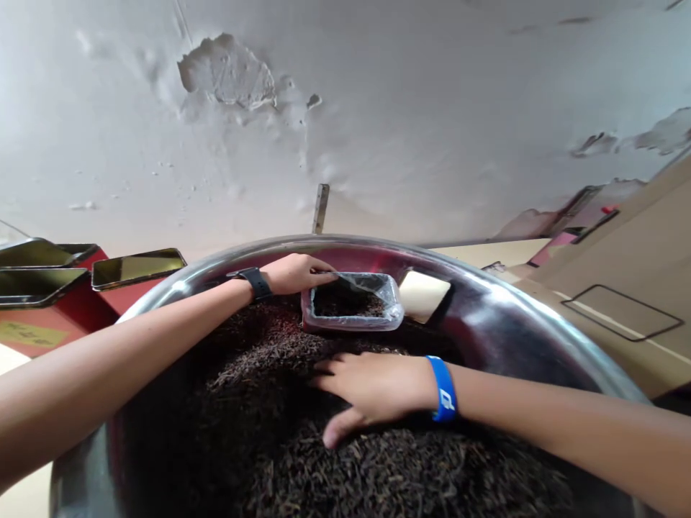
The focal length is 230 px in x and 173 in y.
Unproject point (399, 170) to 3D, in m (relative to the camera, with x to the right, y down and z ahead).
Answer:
(0.148, -0.333, 0.669)

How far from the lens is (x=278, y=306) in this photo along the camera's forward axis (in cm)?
46.7

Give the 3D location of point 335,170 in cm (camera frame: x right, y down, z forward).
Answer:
(-2.7, -29.6, 57.0)

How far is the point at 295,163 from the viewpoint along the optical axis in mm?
513

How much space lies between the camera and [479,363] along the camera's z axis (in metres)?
0.419

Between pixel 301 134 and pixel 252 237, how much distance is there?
340 mm

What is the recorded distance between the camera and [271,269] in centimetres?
28.8

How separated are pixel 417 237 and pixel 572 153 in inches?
22.23

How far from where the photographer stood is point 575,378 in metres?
0.306

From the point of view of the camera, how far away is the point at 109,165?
378 millimetres

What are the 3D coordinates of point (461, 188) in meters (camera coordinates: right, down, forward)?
(0.381, -0.316, 0.824)

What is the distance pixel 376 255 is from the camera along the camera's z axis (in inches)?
20.55

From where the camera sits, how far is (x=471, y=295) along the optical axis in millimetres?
455

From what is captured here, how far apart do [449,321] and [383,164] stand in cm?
53.3

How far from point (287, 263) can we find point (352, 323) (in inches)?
5.49

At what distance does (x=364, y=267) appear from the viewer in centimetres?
54.2

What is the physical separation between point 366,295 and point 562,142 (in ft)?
2.995

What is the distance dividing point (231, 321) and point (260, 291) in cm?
20.0
